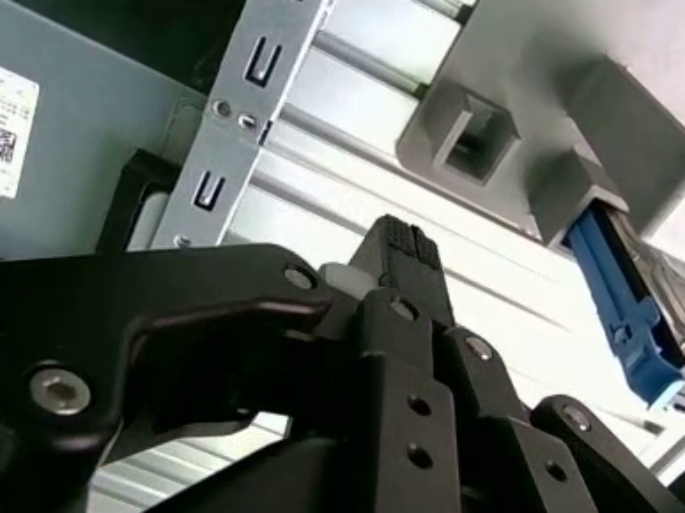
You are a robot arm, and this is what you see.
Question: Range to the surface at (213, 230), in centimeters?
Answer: 19

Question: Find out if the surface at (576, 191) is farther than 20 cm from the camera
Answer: yes

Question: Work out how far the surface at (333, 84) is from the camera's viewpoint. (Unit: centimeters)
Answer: 35

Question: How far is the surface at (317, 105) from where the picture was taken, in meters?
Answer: 0.35

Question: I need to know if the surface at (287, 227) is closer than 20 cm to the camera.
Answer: no

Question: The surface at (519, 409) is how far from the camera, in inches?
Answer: 4

